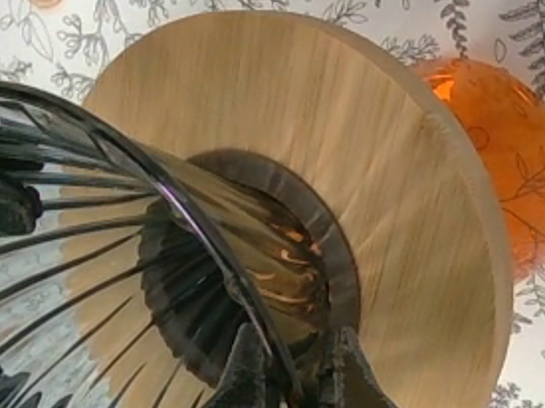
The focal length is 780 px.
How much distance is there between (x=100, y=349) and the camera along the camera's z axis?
18.7 centimetres

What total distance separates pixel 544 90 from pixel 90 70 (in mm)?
218

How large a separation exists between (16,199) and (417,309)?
81mm

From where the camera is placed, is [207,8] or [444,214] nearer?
[444,214]

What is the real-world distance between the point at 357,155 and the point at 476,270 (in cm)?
3.2

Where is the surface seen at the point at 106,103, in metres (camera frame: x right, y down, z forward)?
(-0.040, -0.024, 0.191)

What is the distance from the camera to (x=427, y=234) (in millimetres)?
151

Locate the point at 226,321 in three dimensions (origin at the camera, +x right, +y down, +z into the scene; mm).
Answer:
(-11, 28, 184)

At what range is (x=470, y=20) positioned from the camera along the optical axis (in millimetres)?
278

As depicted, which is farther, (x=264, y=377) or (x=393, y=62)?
(x=393, y=62)

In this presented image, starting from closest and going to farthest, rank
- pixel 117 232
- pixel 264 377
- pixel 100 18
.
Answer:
pixel 264 377 < pixel 117 232 < pixel 100 18

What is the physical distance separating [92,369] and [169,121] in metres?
0.062

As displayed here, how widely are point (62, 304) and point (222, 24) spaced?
0.075 metres

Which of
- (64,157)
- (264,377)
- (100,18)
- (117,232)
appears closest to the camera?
(264,377)

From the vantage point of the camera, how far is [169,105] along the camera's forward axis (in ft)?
0.587

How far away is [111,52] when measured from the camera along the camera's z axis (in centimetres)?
37.5

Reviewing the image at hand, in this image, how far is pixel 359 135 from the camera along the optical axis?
154 millimetres

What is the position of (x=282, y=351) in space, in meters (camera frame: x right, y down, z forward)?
(0.002, 0.023, 0.121)

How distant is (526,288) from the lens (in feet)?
0.942

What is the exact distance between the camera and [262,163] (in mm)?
168

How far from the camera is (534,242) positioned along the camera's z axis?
0.924 ft

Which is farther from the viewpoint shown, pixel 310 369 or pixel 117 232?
pixel 117 232
